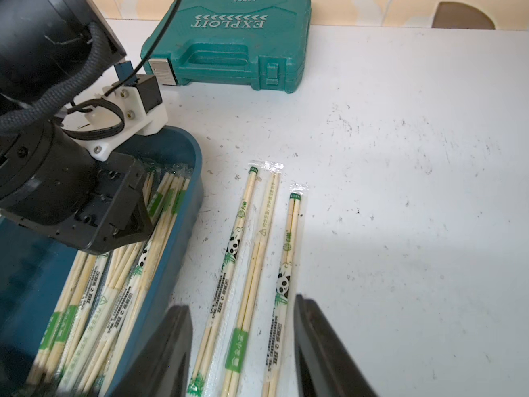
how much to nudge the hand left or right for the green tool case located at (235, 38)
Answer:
0.5 cm to the left
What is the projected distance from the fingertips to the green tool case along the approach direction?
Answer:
37.9 cm
